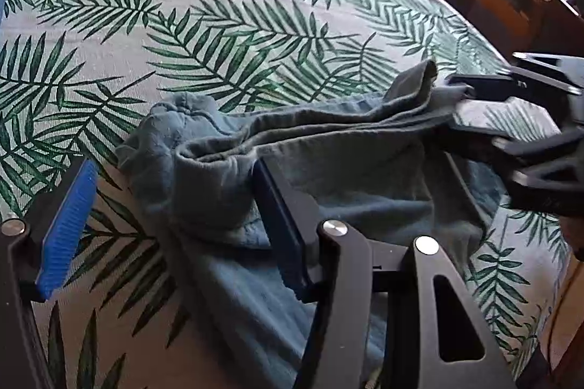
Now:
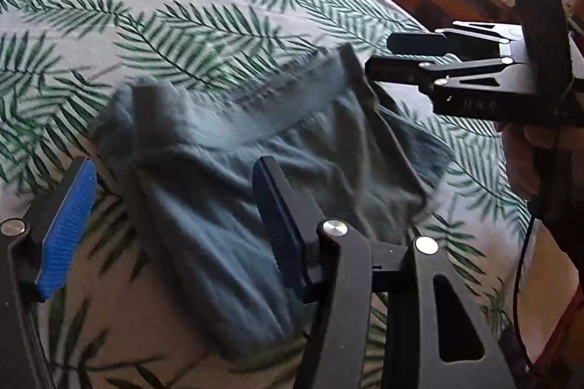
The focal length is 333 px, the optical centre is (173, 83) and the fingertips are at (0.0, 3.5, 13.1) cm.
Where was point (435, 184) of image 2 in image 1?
[494, 213]
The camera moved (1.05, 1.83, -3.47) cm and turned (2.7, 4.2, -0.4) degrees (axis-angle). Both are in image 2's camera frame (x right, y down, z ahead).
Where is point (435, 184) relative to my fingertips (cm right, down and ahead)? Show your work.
In image 1: (494, 213)
Lens distortion: too large to triangulate
Depth ~ 16.5 cm
Right of the camera ~ 17.8 cm
Down from the camera ~ 6.8 cm
Offset = (right, down, depth) - fingertips = (17.8, 6.8, 16.5) - (0.0, 3.5, 13.1) = (17.8, 3.3, 3.4) cm
Between the fingers? no
